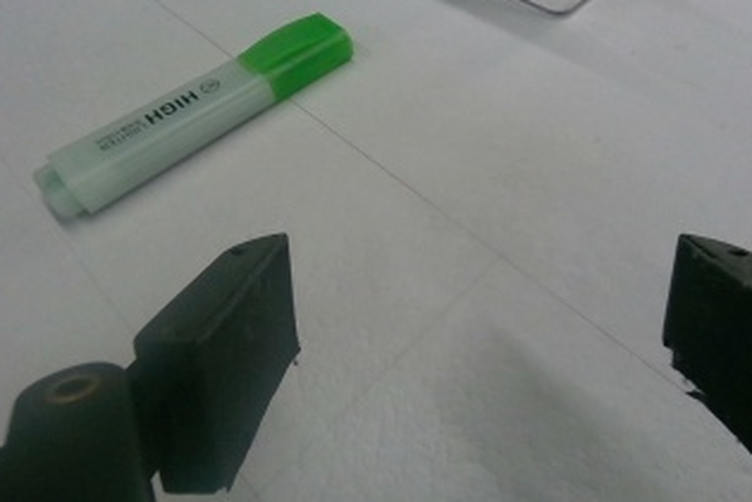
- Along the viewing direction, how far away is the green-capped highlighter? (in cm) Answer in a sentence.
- It's roughly 16.8 cm from the lens.
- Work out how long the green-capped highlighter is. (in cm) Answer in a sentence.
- I'd guess 11.9 cm.
